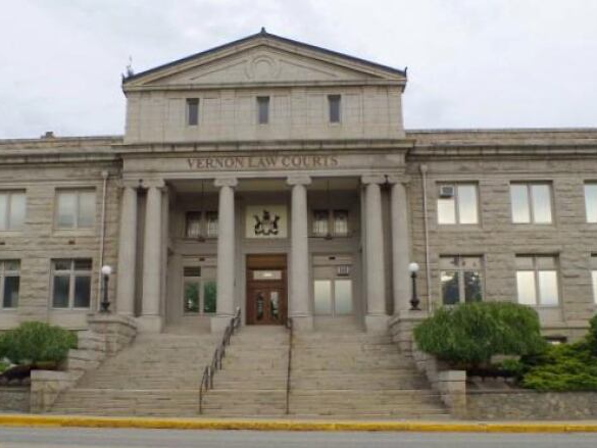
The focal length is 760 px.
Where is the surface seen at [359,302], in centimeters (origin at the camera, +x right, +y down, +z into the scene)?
(269, 347, 3381)

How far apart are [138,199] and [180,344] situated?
296 inches

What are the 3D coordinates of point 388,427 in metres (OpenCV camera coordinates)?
(2.00, 4.54, 17.17)

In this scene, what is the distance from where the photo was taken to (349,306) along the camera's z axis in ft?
111

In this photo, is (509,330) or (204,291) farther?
(204,291)

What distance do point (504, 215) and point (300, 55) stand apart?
11040mm

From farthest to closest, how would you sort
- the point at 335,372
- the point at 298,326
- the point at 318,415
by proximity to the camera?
the point at 298,326 > the point at 335,372 > the point at 318,415

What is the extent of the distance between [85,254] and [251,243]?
7345 millimetres

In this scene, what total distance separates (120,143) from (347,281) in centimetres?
1162

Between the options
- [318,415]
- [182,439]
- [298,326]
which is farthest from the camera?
[298,326]

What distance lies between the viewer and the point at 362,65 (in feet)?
107

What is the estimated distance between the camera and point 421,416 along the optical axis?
19.7 metres

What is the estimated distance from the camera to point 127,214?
31.4m

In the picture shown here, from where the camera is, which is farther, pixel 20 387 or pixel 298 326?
pixel 298 326

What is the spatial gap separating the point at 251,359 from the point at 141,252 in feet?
29.5

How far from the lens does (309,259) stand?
112 ft

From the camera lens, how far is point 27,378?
23.3 meters

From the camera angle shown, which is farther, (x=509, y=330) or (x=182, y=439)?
(x=509, y=330)

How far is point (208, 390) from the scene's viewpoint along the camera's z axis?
21564mm

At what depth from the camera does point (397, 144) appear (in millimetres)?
31400

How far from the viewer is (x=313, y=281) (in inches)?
1345

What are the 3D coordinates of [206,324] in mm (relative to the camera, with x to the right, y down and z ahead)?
(-3991, 4346, 33010)

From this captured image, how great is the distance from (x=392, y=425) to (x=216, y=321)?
13644mm
